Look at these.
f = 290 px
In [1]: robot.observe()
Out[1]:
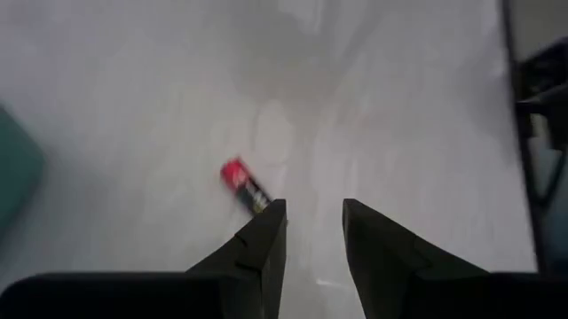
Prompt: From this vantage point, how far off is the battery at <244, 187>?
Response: Approx. 17.0 cm.

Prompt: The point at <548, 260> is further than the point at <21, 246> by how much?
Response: Approx. 7.7 cm.

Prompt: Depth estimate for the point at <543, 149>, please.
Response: Approx. 26.3 cm.

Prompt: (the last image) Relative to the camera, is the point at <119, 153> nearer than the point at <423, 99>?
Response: Yep.

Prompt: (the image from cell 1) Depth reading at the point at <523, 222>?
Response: Approx. 22.9 cm.

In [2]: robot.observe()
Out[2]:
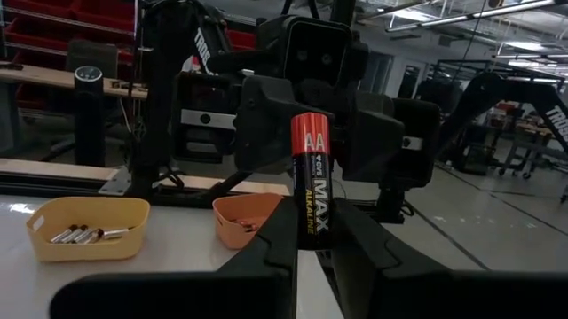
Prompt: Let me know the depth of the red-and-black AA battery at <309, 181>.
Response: Approx. 10.4 cm.

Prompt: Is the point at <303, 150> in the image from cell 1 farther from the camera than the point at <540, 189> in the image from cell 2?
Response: Nope.

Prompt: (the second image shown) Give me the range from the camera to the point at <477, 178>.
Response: Approx. 472.9 cm.

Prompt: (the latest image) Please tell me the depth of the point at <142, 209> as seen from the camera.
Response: Approx. 49.8 cm.

